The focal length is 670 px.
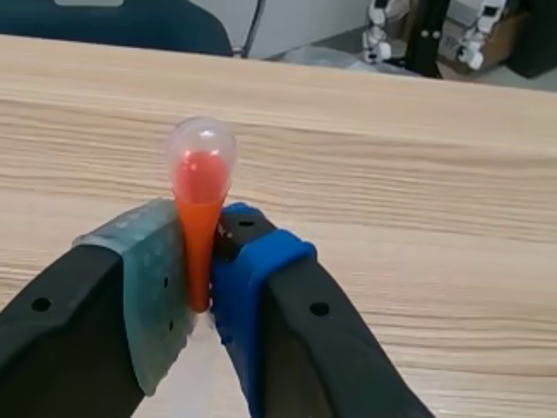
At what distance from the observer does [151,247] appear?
10.8cm

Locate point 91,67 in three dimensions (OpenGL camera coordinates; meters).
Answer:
(-0.119, 0.090, -0.424)

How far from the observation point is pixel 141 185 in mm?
349

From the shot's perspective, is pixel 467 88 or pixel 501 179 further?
pixel 467 88

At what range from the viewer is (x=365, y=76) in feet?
1.50

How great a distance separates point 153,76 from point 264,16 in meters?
1.29

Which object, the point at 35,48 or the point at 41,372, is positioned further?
the point at 35,48

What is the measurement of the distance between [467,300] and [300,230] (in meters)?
0.09

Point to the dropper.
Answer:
(201,175)

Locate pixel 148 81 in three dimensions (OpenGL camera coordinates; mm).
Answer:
(-82, 80, -420)

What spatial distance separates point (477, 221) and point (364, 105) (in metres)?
0.11

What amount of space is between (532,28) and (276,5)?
726mm

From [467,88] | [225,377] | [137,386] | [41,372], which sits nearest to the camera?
[41,372]

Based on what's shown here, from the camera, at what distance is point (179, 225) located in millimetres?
118

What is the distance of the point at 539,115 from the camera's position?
0.44 meters

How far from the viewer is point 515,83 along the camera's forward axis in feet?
6.16

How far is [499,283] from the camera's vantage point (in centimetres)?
32.8

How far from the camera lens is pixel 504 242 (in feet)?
1.15
